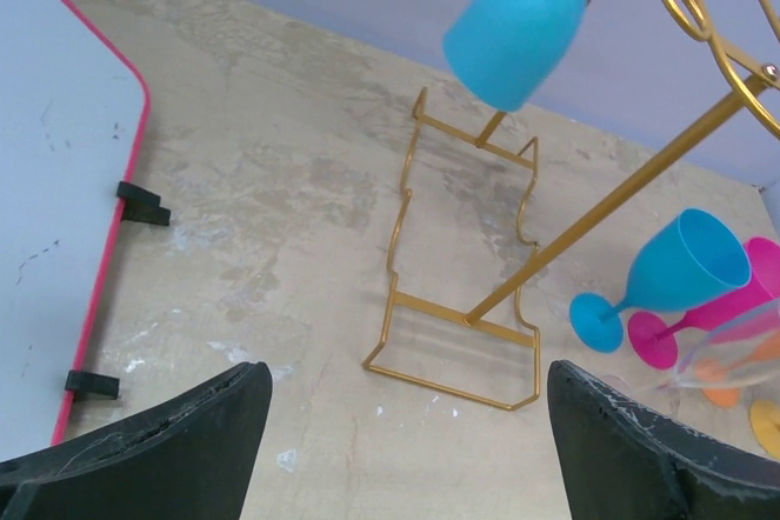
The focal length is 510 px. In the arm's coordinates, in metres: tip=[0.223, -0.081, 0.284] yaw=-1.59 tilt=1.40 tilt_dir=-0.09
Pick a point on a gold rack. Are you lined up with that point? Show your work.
Gold rack: pixel (764, 79)
Spot straight below the gripper: (273, 506)
Gap right in the image ≈ 0.147 m
Gap up in the image ≈ 0.145 m
Image right, in the arm's axes = (cos(yaw), sin(yaw)) = (cos(-1.59), sin(-1.59)) = (-0.019, -1.000)
Image up, in the arm's axes = (-sin(yaw), cos(yaw)) = (1.000, -0.019)
Move = gap right × image right + gap up × image up = 0.147 × (-0.019, -1.000) + 0.145 × (1.000, -0.019) = (0.142, -0.150) m
Goal = tip + move = (0.223, -0.081) + (0.142, -0.150) = (0.365, -0.231) m
Distance to move = √(0.142² + (-0.150)²) = 0.207 m
Lined up (within 0.02 m)? 0.207 ≥ 0.02, so no
